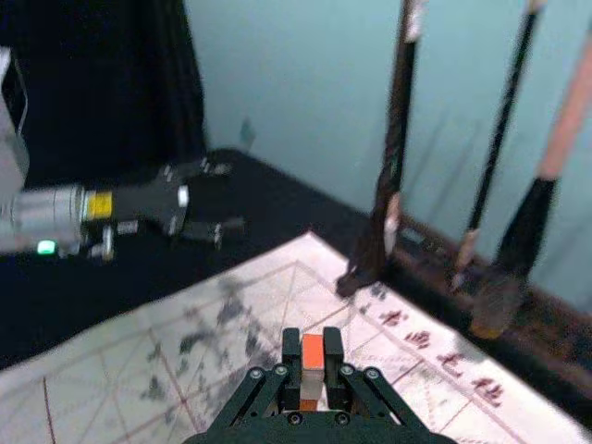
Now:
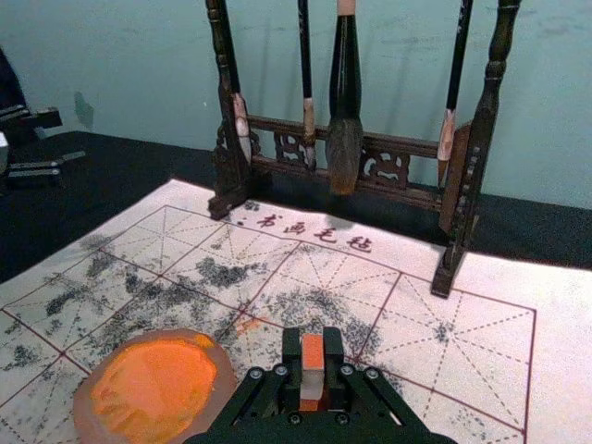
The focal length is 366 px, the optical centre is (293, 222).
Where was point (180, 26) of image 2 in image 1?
[354, 89]
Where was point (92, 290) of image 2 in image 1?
[218, 339]
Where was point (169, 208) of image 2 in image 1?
[300, 267]
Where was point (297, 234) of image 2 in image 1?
[419, 348]
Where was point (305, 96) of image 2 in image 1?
[471, 226]
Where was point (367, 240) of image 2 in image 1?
[498, 389]
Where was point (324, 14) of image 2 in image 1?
[514, 118]
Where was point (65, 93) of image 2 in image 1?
[236, 114]
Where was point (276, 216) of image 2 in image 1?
[401, 314]
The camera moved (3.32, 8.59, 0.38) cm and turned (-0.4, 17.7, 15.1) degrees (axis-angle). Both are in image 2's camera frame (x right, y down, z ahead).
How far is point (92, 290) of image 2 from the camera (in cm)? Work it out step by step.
In image 1: (218, 339)
Lens distortion: small
Without the rotation = (218, 339) rotated by (0.4, -17.7, -15.1) degrees = (128, 381)
Disparity in y = 381 - 290 = 91 px
Pixels from centre = 381 - 222 = 159 px
Depth = (focal length * move down - pixels from centre * move ahead) / disparity = (366 * 8.59 - 159 * 0.38) / 91 = (3143.94 - 60.42) / 91 = 3083.52 / 91 = 33.9 cm
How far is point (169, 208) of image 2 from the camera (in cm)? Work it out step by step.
In image 1: (300, 267)
Lens distortion: small
Without the rotation = (300, 267) rotated by (0.4, -17.7, -15.1) degrees = (197, 278)
Disparity in y = 278 - 208 = 70 px
Pixels from centre = 278 - 222 = 56 px
Depth = (focal length * move down - pixels from centre * move ahead) / disparity = (366 * 8.59 - 56 * 0.38) / 70 = (3143.94 - 21.28) / 70 = 3122.66 / 70 = 44.6 cm
